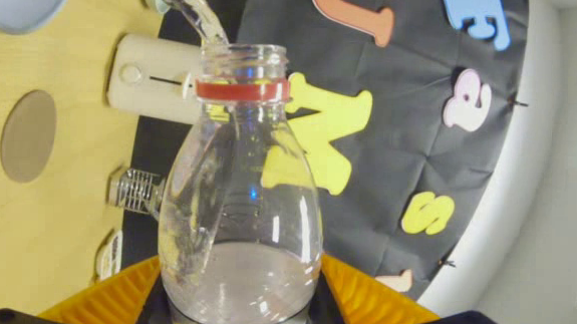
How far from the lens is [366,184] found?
1.065 m

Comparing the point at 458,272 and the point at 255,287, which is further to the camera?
the point at 458,272

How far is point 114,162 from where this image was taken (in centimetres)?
60.0

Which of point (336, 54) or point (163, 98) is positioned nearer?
point (163, 98)

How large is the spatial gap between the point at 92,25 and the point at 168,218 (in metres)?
0.369

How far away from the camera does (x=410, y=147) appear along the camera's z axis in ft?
3.515

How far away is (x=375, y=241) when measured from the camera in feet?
3.910

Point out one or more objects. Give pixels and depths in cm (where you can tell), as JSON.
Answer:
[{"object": "clear plastic bottle", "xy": [239, 208]}, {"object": "round brown coaster", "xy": [28, 135], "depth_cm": 25.6}]

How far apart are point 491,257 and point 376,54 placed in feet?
5.373

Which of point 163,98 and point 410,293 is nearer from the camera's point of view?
point 163,98

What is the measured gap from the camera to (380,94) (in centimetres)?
95.3

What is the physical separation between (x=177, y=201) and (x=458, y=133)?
1238 millimetres

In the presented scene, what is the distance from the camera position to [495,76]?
1100 mm

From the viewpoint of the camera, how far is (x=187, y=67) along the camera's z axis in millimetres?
426

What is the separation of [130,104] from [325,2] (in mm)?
631

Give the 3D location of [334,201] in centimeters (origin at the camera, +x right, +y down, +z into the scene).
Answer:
(15.0, 14.5, 104.7)

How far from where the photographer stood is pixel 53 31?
0.244 m

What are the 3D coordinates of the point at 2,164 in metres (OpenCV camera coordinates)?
(-0.263, 0.011, 0.222)
